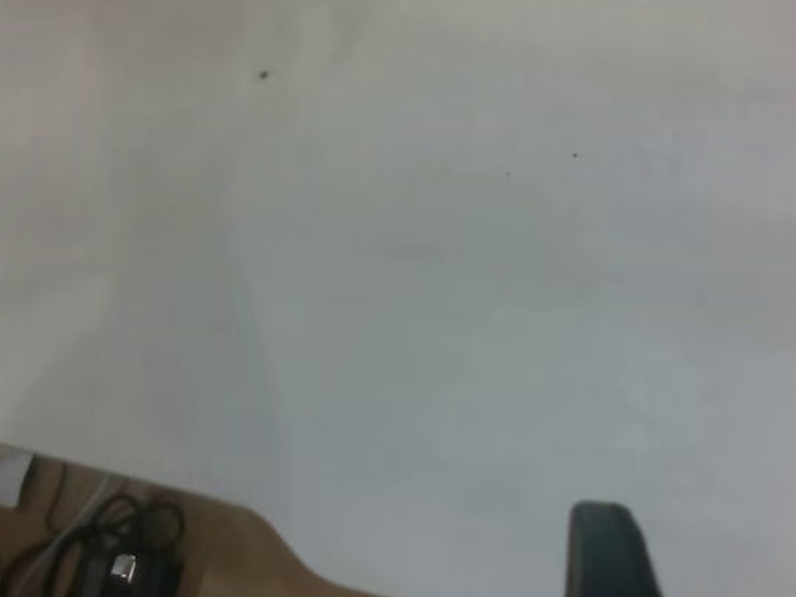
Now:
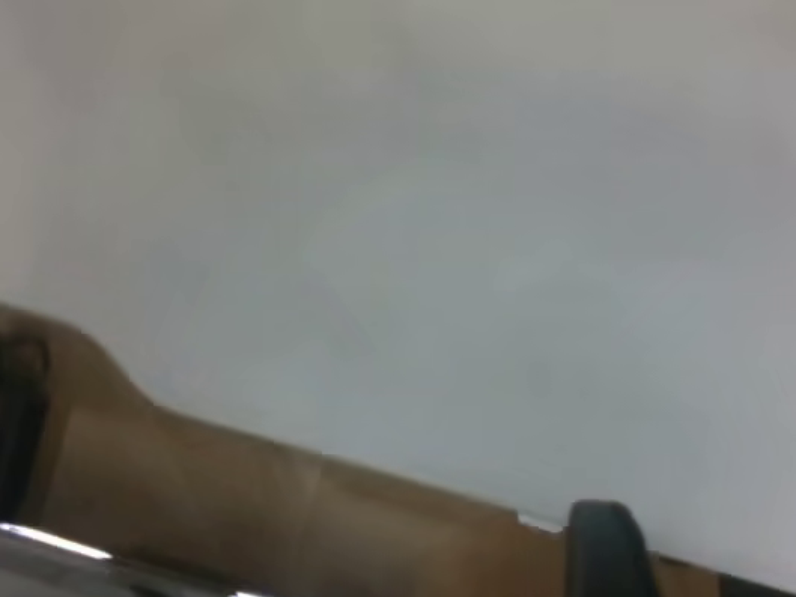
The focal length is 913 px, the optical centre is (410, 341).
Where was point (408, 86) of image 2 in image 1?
[526, 282]
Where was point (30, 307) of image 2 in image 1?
[209, 492]
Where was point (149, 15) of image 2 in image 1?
[303, 238]
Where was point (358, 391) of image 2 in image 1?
[499, 559]
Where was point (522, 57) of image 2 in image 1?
[627, 251]
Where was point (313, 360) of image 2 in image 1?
[456, 531]
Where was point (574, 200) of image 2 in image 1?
[686, 374]
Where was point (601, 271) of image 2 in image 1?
[718, 438]
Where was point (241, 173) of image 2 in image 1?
[385, 366]
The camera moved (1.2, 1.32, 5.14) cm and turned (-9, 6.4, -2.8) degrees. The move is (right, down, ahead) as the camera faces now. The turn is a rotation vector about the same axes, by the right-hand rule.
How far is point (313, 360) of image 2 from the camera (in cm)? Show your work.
In image 1: (456, 531)
Lens distortion: small
With the camera's turn undone = (456, 531) rotated by (9, -6.4, 2.8) degrees = (348, 384)
Shift in x = 348 - 313 = 35 px
Pixels from centre = 348 - 410 = -62 px
Depth = (focal length * move right - pixels from centre * move ahead) / shift = (913 * 1.2 - (-62) * 5.14) / 35 = (1095.6 - (-318.68)) / 35 = 1414.28 / 35 = 40.4 cm
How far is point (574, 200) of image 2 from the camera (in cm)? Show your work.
In image 1: (686, 374)
Lens distortion: small
With the camera's turn undone = (686, 374) rotated by (9, -6.4, 2.8) degrees = (581, 242)
Shift in y = 242 - 200 = 42 px
Pixels from centre = 242 - 341 = -99 px
Depth = (focal length * move down - pixels from centre * move ahead) / shift = (913 * 1.32 - (-99) * 5.14) / 42 = (1205.16 - (-508.86)) / 42 = 1714.02 / 42 = 40.8 cm
